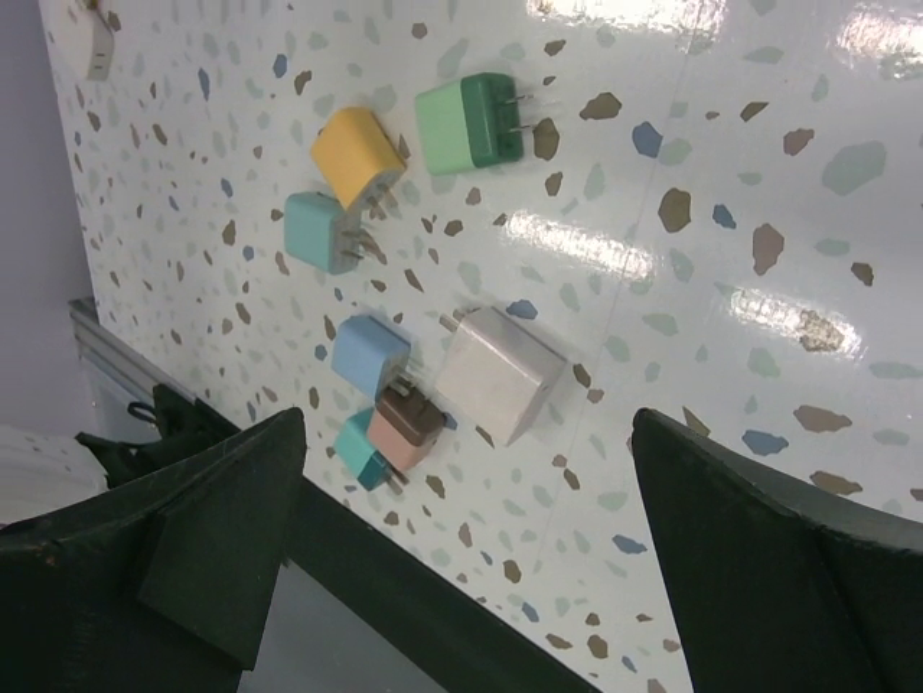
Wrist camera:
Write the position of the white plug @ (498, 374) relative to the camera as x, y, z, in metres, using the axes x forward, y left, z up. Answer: (0.300, -0.013, -0.010)
